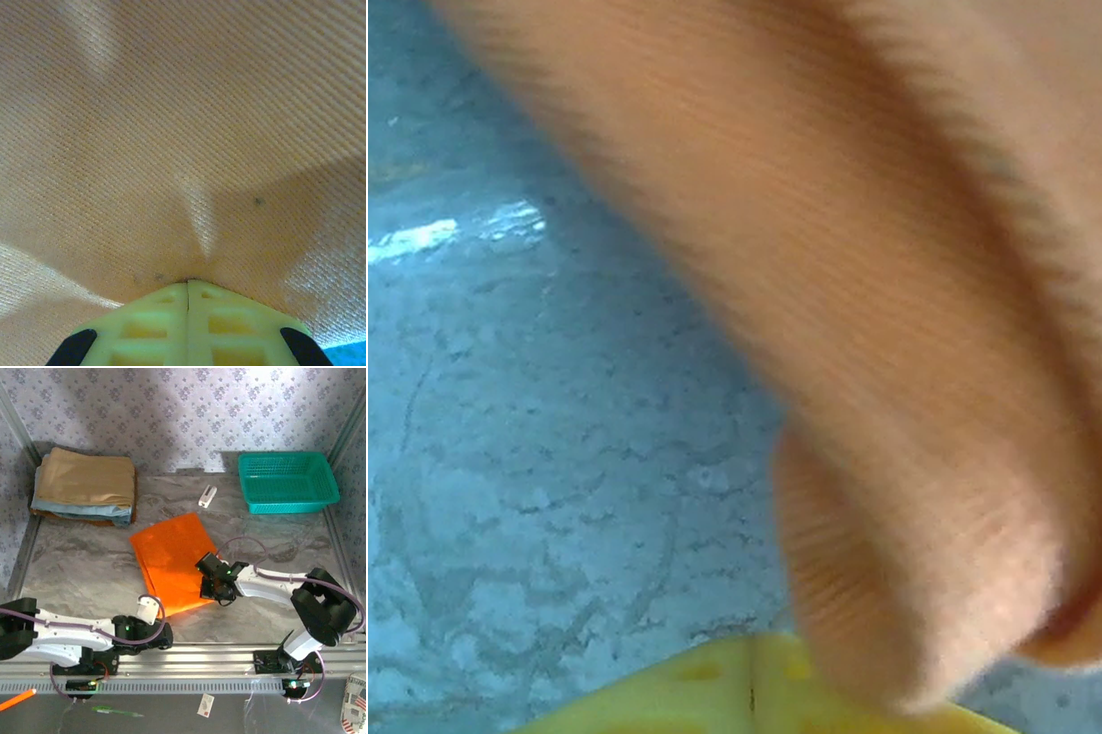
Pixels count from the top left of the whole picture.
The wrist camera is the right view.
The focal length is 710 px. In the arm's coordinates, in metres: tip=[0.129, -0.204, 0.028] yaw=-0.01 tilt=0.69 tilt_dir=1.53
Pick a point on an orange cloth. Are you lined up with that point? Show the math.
Orange cloth: pixel (959, 339)
Where the gripper would land, going straight down: (742, 661)
Offset right in the picture ≈ 0.025 m
Offset up in the picture ≈ 0.039 m
Picture right, in the arm's axes = (cos(yaw), sin(yaw)) = (cos(-0.01), sin(-0.01)) = (1.000, -0.010)
Picture up, in the arm's axes = (-sin(yaw), cos(yaw)) = (0.010, 1.000)
Move = offset right * picture right + offset up * picture up = 0.025 * (1.000, -0.010) + 0.039 * (0.010, 1.000) = (0.025, 0.039) m
New position = tip + move = (0.129, -0.204) + (0.025, 0.039) = (0.154, -0.165) m
Distance to move = sqrt(0.025^2 + 0.039^2) = 0.046 m
Lined up (within 0.02 m)? 0.046 >= 0.02, so no
